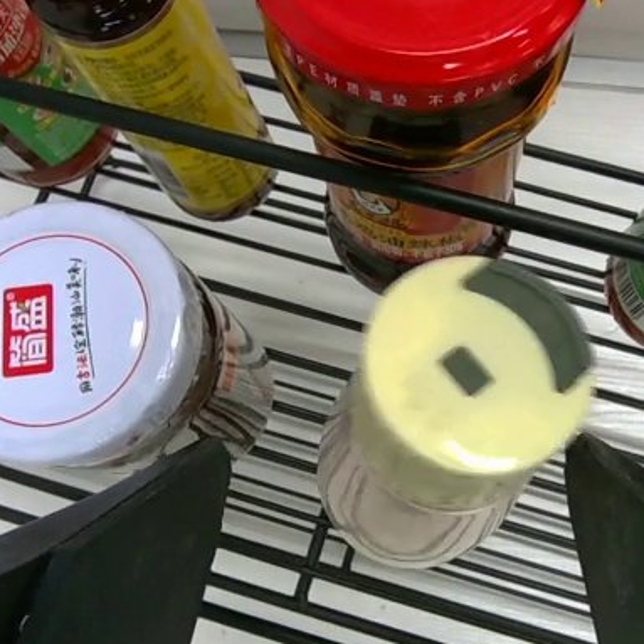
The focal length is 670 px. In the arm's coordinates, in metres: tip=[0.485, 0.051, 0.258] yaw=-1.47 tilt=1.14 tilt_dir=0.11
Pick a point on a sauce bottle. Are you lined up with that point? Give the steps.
Sauce bottle: pixel (130, 19)
Spot straight below the gripper: (395, 450)
Gap right in the image ≈ -0.061 m
Gap up in the image ≈ 0.097 m
Image right, in the arm's axes = (cos(yaw), sin(yaw)) = (cos(-1.47), sin(-1.47)) = (0.101, -0.995)
Image up, in the arm's axes = (-sin(yaw), cos(yaw)) = (0.995, 0.101)
Move = gap right · image right + gap up · image up = -0.061 · (0.101, -0.995) + 0.097 · (0.995, 0.101) = (0.090, 0.070) m
New position = tip + move = (0.485, 0.051) + (0.090, 0.070) = (0.575, 0.121) m
Length of the move = √(0.090² + 0.070²) = 0.114 m
Lined up (within 0.02 m)? 0.114 ≥ 0.02, so no
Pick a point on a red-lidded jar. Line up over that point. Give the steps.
Red-lidded jar: pixel (421, 64)
Spot straight below the gripper: (395, 450)
Gap right in the image ≈ 0.007 m
Gap up in the image ≈ 0.060 m
Image right, in the arm's axes = (cos(yaw), sin(yaw)) = (cos(-1.47), sin(-1.47)) = (0.101, -0.995)
Image up, in the arm's axes = (-sin(yaw), cos(yaw)) = (0.995, 0.101)
Move = gap right · image right + gap up · image up = 0.007 · (0.101, -0.995) + 0.060 · (0.995, 0.101) = (0.060, -0.001) m
New position = tip + move = (0.485, 0.051) + (0.060, -0.001) = (0.545, 0.050) m
Length of the move = √(0.060² + (-0.001)²) = 0.060 m
Lined up to begin with (within 0.02 m)? 0.060 ≥ 0.02, so no
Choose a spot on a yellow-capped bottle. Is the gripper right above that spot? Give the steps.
Yellow-capped bottle: pixel (513, 364)
Spot straight below the gripper: (395, 450)
Gap right in the image ≈ 0.023 m
Gap up in the image ≈ 0.012 m
Image right, in the arm's axes = (cos(yaw), sin(yaw)) = (cos(-1.47), sin(-1.47)) = (0.101, -0.995)
Image up, in the arm's axes = (-sin(yaw), cos(yaw)) = (0.995, 0.101)
Move = gap right · image right + gap up · image up = 0.023 · (0.101, -0.995) + 0.012 · (0.995, 0.101) = (0.014, -0.022) m
New position = tip + move = (0.485, 0.051) + (0.014, -0.022) = (0.499, 0.029) m
Length of the move = √(0.014² + (-0.022)²) = 0.026 m
Lined up (within 0.02 m)? 0.026 ≥ 0.02, so no
